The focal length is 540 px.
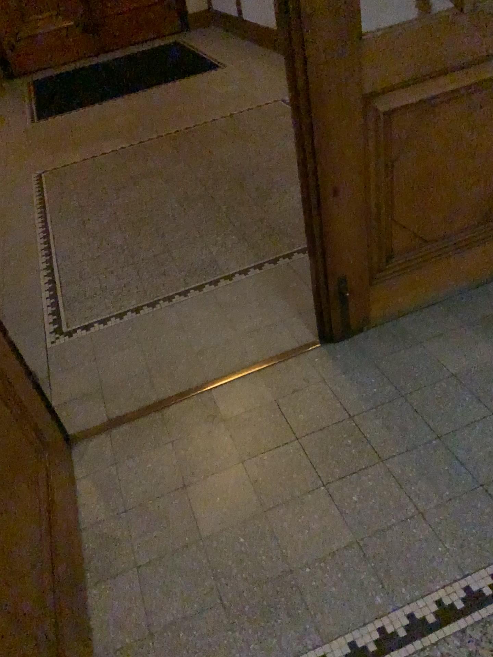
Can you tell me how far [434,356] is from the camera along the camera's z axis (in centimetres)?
199

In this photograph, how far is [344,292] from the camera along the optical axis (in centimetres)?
204

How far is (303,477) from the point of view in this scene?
1700mm

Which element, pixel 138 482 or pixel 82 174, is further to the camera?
pixel 82 174

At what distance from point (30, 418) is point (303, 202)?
3.50ft

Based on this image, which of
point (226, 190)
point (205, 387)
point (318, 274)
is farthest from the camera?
point (226, 190)

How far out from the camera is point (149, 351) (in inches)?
91.9

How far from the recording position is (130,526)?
65.8 inches

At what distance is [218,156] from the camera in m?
3.95

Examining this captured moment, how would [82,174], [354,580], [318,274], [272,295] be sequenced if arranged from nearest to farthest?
1. [354,580]
2. [318,274]
3. [272,295]
4. [82,174]

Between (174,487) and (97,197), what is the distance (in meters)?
2.55

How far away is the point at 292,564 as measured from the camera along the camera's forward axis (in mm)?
1482

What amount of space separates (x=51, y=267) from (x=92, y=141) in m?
2.15

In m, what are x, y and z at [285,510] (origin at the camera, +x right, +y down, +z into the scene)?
(0.12, 0.56, 1.62)

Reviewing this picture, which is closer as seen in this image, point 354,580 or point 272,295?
point 354,580

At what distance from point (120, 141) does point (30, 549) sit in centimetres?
405

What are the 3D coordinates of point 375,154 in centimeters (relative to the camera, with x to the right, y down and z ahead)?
(42, -54, 176)

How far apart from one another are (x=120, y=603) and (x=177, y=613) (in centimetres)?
17

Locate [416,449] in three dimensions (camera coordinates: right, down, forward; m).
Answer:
(0.54, 0.40, 1.71)

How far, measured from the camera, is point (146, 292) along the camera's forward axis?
2.71 m

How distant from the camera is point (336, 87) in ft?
5.18

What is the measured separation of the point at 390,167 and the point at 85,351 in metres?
1.49
